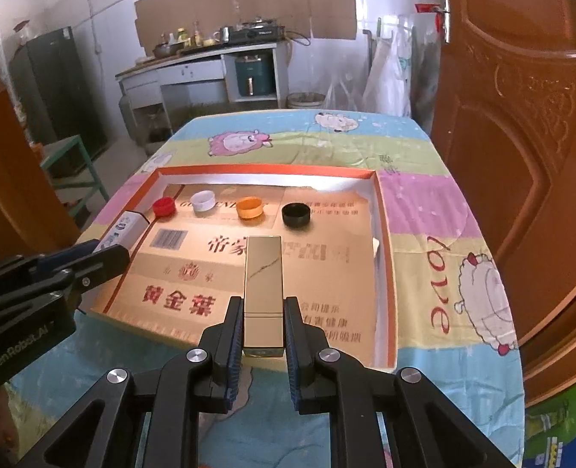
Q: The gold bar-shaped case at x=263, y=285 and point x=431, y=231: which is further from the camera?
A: point x=431, y=231
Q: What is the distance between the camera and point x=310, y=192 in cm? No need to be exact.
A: 32 centimeters
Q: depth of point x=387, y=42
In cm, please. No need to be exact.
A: 108 centimeters
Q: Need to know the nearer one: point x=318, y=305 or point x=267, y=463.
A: point x=267, y=463
